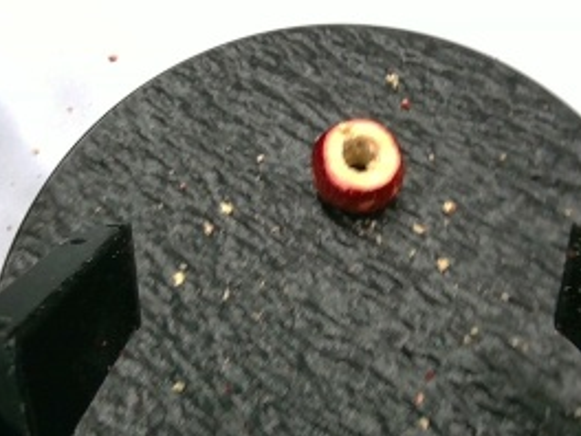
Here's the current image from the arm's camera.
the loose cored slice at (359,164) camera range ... 15.8 centimeters
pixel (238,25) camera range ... 22.3 centimeters
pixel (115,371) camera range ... 15.4 centimeters
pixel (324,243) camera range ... 16.4 centimeters
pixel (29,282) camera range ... 7.3 centimeters
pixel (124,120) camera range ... 18.2 centimeters
